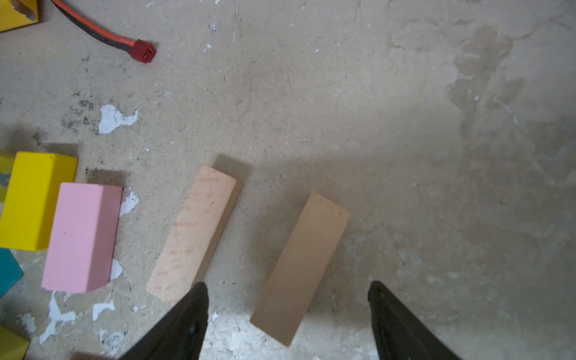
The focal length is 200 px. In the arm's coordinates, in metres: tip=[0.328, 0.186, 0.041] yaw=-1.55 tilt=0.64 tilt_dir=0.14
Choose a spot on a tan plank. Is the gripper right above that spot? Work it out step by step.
Tan plank: at (298, 271)
Where the gripper would land: (288, 282)
Offset right in the image ≈ 0.006 m
Offset up in the image ≈ 0.006 m
Image right, in the arm's axes = (cos(yaw), sin(yaw)) = (cos(-1.55), sin(-1.55)) = (0.021, -1.000)
Image up, in the arm's axes = (-sin(yaw), cos(yaw)) = (1.000, 0.021)
Move = offset right × image right + offset up × image up = 0.006 × (0.021, -1.000) + 0.006 × (1.000, 0.021) = (0.006, -0.006) m
Target = tip + move = (0.328, 0.186) + (0.006, -0.006) = (0.334, 0.180) m
Length of the move = √(0.006² + (-0.006)²) = 0.008 m
Lined up (within 0.02 m)? 0.008 < 0.02, so yes
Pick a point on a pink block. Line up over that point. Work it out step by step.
Pink block: at (82, 236)
Where the gripper would land: (288, 282)
Offset right in the image ≈ -0.125 m
Offset up in the image ≈ 0.024 m
Image right, in the arm's axes = (cos(yaw), sin(yaw)) = (cos(-1.55), sin(-1.55)) = (0.021, -1.000)
Image up, in the arm's axes = (-sin(yaw), cos(yaw)) = (1.000, 0.021)
Move = offset right × image right + offset up × image up = -0.125 × (0.021, -1.000) + 0.024 × (1.000, 0.021) = (0.021, 0.126) m
Target = tip + move = (0.328, 0.186) + (0.021, 0.126) = (0.349, 0.312) m
Length of the move = √(0.021² + 0.126²) = 0.128 m
Lined up already (within 0.02 m)? 0.128 ≥ 0.02, so no
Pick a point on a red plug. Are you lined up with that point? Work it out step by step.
Red plug: at (142, 51)
Where the gripper would land: (288, 282)
Offset right in the image ≈ -0.101 m
Offset up in the image ≈ 0.142 m
Image right, in the arm's axes = (cos(yaw), sin(yaw)) = (cos(-1.55), sin(-1.55)) = (0.021, -1.000)
Image up, in the arm's axes = (-sin(yaw), cos(yaw)) = (1.000, 0.021)
Move = offset right × image right + offset up × image up = -0.101 × (0.021, -1.000) + 0.142 × (1.000, 0.021) = (0.140, 0.104) m
Target = tip + move = (0.328, 0.186) + (0.140, 0.104) = (0.468, 0.290) m
Length of the move = √(0.140² + 0.104²) = 0.174 m
Lined up (within 0.02 m)? 0.174 ≥ 0.02, so no
